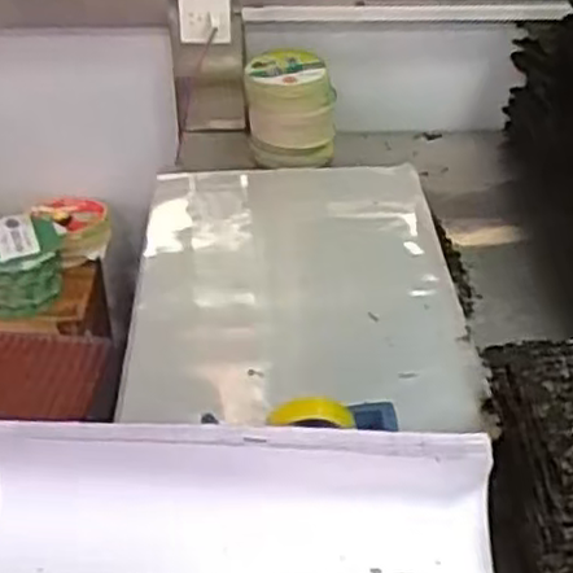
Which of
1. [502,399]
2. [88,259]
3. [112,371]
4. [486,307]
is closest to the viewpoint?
[502,399]

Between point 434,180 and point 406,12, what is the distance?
314 millimetres

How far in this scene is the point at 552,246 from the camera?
4.908ft

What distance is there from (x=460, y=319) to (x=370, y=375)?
0.467 ft

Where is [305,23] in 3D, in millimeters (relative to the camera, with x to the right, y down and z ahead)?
(33, -469, 1551)

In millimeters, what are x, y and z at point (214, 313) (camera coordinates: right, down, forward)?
(-100, 36, 1236)

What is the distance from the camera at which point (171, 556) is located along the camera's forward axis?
84.6 centimetres

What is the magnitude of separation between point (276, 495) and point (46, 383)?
754mm

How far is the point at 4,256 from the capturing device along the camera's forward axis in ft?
4.958

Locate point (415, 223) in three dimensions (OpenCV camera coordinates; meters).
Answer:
(0.216, -0.105, 1.468)

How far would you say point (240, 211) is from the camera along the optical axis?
1496 mm

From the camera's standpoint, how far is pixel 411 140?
1.580 m

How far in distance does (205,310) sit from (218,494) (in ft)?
1.368

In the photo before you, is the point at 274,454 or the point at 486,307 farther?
the point at 486,307

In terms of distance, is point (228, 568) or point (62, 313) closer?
point (228, 568)

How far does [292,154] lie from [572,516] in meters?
0.867

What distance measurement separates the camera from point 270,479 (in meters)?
0.844

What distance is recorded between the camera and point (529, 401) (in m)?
0.834

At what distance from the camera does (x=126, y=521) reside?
2.799 feet

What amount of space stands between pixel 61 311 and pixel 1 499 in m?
0.701

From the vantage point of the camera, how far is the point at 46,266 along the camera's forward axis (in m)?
1.523

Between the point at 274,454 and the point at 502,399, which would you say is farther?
the point at 502,399

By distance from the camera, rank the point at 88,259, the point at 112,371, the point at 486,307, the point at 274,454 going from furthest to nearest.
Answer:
1. the point at 88,259
2. the point at 112,371
3. the point at 486,307
4. the point at 274,454
